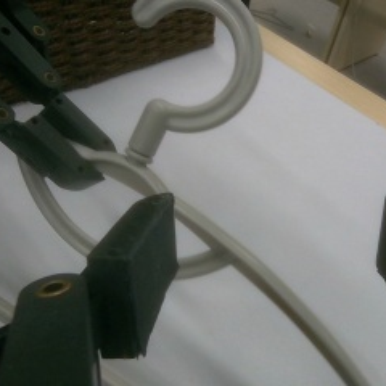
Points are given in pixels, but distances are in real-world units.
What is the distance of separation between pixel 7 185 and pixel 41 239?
0.059 metres

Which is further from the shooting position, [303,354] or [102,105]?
[102,105]

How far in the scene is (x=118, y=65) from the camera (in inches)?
15.33

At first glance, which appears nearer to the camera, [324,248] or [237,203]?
[324,248]

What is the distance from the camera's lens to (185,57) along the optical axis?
17.34 inches

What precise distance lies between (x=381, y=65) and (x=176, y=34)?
190.8cm

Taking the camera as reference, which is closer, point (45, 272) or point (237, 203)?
point (45, 272)

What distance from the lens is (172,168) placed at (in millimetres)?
312

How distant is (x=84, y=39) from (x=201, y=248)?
23.5 cm

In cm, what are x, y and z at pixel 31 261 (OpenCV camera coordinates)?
(-10.5, 4.5, 24.8)

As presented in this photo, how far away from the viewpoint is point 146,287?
0.077 meters

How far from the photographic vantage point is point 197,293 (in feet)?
0.774

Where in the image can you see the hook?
(247, 71)

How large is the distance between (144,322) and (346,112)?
38.7cm

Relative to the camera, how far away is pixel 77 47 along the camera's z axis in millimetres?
352

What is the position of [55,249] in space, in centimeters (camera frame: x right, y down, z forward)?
(-9.2, 3.9, 25.4)

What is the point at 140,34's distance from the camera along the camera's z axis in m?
0.386

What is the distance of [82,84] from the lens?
0.376 m
